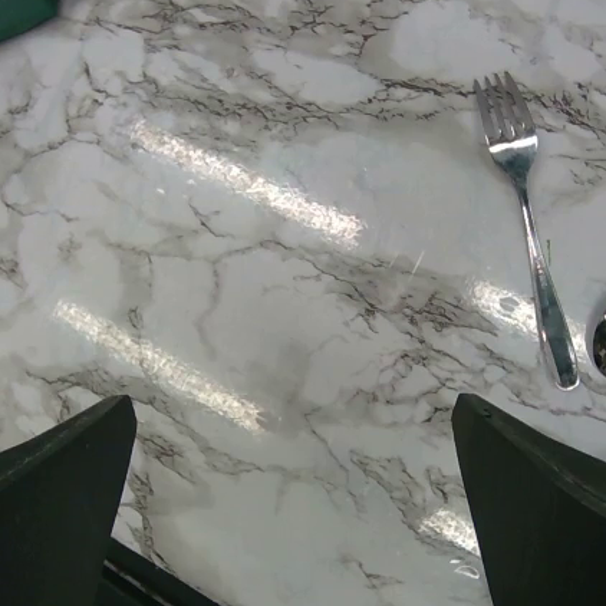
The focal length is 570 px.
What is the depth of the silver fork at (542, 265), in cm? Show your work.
Physical size ≈ 16.6 cm
Endpoints: (495, 75), (573, 387)
Size in pixels = √((573 - 495)² + (387 - 75)²) = 322 px
Depth = focal length × physical size / size in pixels = 570 × 16.6 / 322 = 29.4 cm
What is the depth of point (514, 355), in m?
0.289
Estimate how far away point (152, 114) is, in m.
0.329
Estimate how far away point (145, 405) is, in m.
0.329
